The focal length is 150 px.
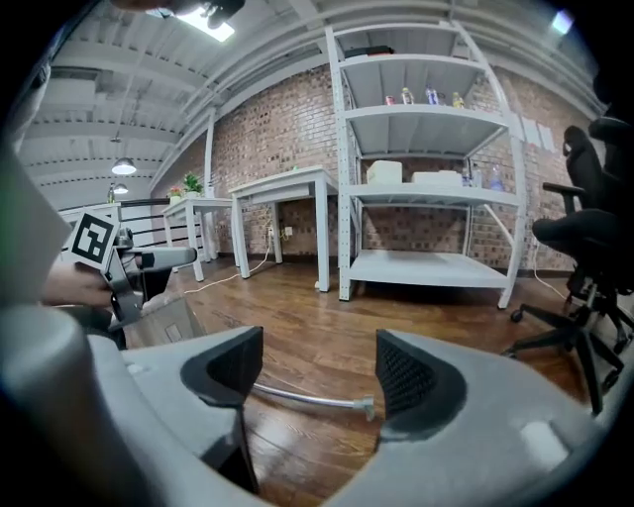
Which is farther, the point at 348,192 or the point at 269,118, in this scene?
the point at 269,118

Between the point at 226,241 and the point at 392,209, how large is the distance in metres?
2.198

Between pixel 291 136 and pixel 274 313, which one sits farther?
pixel 291 136

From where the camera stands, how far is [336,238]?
1.415 metres

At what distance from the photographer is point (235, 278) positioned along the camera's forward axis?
1208mm

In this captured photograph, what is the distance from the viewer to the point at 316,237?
149.0 cm

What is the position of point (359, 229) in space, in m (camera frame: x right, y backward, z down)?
(0.327, -1.215, -0.205)

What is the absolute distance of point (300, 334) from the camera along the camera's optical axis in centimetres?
56.5

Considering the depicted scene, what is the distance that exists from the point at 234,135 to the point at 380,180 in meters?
2.209

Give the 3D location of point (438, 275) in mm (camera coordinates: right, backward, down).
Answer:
(576, -614, 107)

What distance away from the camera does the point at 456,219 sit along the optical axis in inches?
38.50

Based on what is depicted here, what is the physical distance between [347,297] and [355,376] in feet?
1.485

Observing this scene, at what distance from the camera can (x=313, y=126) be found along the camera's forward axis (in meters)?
1.248

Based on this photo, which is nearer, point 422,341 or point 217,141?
point 422,341

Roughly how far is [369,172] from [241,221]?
100.1cm

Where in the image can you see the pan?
[162,323]

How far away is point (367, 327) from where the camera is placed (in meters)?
0.587

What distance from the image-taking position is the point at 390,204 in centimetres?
112.9

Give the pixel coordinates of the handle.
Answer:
[302,396]
